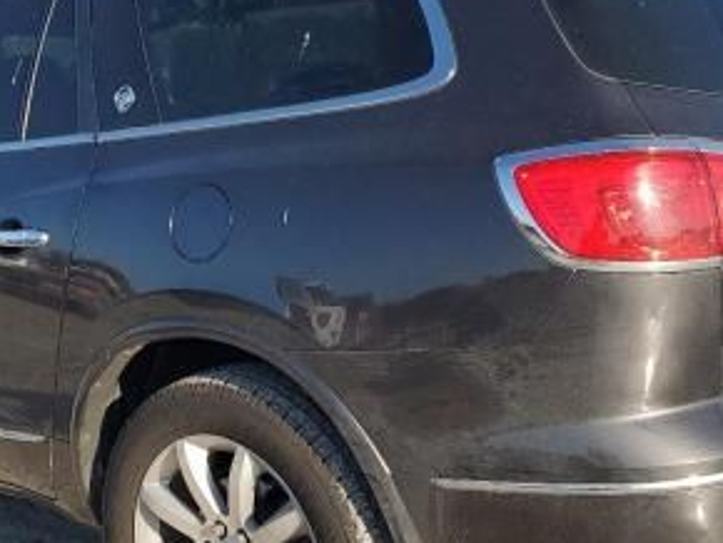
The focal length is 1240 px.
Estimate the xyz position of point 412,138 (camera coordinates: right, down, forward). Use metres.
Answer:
(0.10, -0.27, 2.57)

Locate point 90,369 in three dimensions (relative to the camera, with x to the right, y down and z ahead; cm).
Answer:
(-67, 24, 303)

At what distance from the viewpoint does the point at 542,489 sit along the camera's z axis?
2432 millimetres

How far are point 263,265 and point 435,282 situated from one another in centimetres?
41

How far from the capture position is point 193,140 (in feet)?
9.55

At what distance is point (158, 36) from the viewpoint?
3123 millimetres

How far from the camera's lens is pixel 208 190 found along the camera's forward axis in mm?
2819

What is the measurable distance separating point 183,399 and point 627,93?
46.5 inches

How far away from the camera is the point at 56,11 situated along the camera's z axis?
3332mm

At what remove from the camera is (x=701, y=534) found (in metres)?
2.38

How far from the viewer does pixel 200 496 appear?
286cm

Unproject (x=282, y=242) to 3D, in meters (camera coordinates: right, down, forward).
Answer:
(-0.17, -0.06, 2.66)

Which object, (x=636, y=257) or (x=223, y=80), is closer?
(x=636, y=257)

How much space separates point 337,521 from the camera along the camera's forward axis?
263 cm

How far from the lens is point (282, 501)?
2.81m

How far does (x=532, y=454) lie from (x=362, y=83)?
2.87 ft

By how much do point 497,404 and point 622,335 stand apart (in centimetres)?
27

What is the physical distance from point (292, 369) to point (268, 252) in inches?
10.1

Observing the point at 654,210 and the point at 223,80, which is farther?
the point at 223,80

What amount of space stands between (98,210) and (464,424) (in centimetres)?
109
